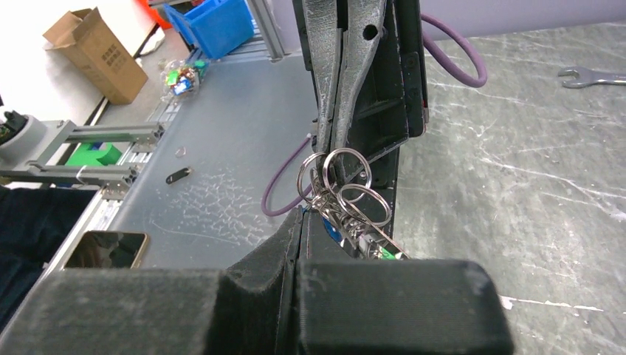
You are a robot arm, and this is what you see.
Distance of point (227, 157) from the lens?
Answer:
0.598 meters
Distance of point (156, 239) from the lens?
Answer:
0.530 meters
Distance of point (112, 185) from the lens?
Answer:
0.627 meters
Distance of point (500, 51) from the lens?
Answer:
0.585 meters
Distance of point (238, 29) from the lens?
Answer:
0.808 meters
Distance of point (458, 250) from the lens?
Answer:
0.398 meters
